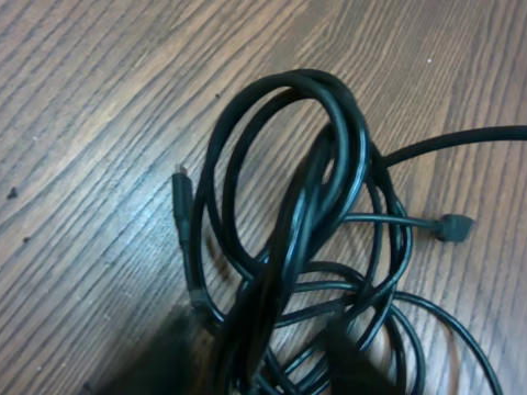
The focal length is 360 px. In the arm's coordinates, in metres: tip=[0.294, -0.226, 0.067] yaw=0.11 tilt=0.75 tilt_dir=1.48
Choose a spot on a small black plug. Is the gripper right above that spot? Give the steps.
Small black plug: at (455, 224)
Going straight down, the gripper lands at: (228, 313)
Offset right in the image ≈ 0.123 m
Offset up in the image ≈ 0.047 m
Image right, in the arm's axes = (cos(yaw), sin(yaw)) = (cos(0.11), sin(0.11)) = (0.994, 0.110)
Image up, in the arm's axes = (-sin(yaw), cos(yaw)) = (-0.110, 0.994)
Move = offset right · image right + offset up · image up = 0.123 · (0.994, 0.110) + 0.047 · (-0.110, 0.994) = (0.117, 0.060) m
New position = tip + move = (0.294, -0.226) + (0.117, 0.060) = (0.411, -0.166) m
Distance to move = √(0.117² + 0.060²) = 0.131 m
Lined up (within 0.02 m)? 0.131 ≥ 0.02, so no
